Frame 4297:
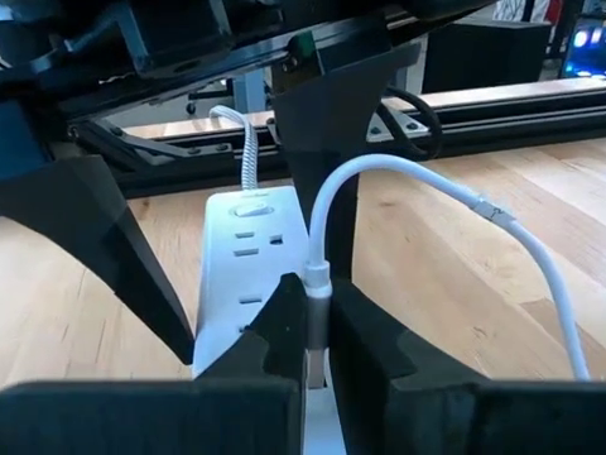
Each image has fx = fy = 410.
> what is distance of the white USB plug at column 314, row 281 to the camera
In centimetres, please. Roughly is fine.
10
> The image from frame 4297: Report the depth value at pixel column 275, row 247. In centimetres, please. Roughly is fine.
17
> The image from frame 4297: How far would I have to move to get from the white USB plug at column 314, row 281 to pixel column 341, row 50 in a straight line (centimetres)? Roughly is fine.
6
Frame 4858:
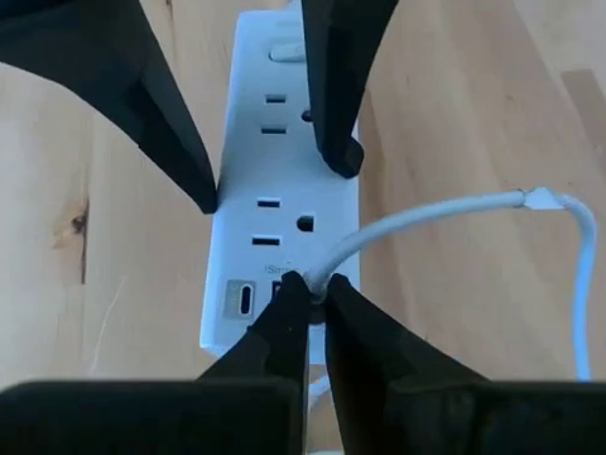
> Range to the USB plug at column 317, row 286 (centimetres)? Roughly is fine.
10
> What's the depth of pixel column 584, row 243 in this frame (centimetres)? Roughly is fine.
15
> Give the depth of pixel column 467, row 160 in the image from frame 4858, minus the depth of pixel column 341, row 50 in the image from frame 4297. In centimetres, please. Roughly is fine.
6
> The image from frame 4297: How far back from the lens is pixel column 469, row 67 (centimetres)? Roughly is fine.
227
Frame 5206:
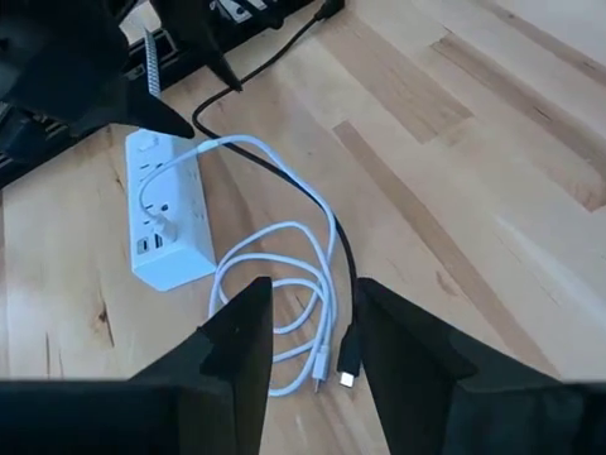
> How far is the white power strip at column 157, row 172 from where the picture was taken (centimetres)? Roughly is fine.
30
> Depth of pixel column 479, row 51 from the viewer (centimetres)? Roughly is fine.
33
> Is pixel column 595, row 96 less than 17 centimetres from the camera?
Nope.
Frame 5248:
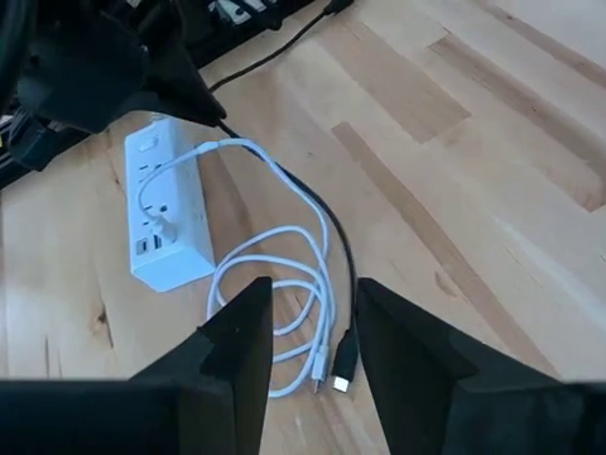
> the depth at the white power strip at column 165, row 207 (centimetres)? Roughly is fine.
29
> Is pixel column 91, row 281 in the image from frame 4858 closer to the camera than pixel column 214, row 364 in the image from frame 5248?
Nope.
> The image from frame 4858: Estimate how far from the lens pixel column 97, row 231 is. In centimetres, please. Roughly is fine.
16
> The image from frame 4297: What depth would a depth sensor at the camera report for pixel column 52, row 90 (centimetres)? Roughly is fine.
10
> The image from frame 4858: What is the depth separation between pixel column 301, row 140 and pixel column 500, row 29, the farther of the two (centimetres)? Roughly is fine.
5
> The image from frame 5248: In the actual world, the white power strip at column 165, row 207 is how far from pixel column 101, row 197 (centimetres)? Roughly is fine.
11
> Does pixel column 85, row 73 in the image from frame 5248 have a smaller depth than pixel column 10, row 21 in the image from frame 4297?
Nope.
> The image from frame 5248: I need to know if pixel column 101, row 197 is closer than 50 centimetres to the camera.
Yep.
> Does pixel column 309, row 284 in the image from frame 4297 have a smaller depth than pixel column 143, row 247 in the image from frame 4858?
Yep.
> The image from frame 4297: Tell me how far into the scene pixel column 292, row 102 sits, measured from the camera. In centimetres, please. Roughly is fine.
13
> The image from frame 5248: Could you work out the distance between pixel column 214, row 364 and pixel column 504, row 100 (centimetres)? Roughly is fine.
31
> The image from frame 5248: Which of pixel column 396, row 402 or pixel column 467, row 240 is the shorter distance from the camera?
pixel column 396, row 402
